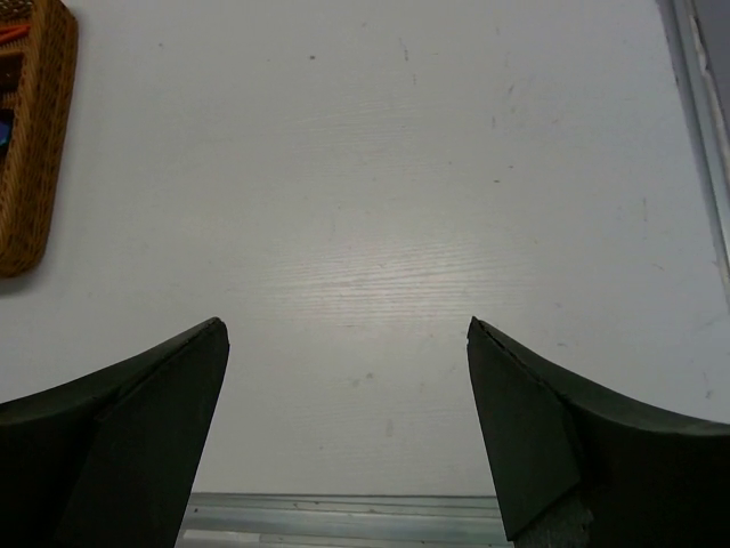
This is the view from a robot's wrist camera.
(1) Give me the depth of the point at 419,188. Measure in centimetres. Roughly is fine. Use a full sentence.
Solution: The depth of the point at 419,188 is 47 cm.
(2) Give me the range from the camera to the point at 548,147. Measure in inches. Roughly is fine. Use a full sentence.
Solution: The distance between the lens and the point at 548,147 is 18 in.
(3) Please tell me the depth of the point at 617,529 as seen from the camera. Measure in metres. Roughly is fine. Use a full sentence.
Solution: The distance from the camera to the point at 617,529 is 0.07 m.
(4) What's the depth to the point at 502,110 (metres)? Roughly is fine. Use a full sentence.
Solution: The distance between the lens and the point at 502,110 is 0.47 m.
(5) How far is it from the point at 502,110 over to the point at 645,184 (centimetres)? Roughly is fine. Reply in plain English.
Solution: Straight-line distance, the point at 502,110 to the point at 645,184: 16 cm.
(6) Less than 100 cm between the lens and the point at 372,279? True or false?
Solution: true
